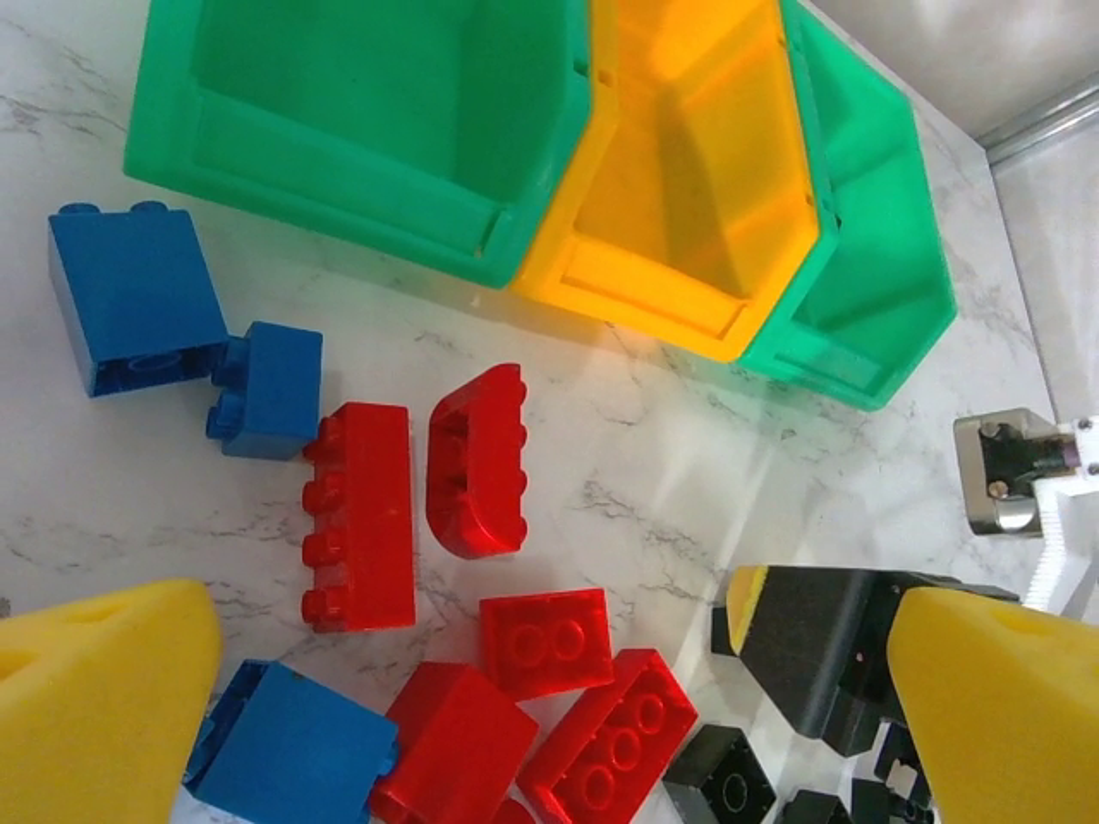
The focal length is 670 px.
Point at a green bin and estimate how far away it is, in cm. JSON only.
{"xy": [409, 129], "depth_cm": 26.9}
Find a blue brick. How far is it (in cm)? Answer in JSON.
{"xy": [127, 270], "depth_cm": 16.8}
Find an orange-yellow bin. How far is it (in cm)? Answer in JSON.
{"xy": [677, 232], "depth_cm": 34.0}
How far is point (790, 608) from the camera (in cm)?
23.5
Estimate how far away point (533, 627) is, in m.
0.219
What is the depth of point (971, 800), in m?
0.078
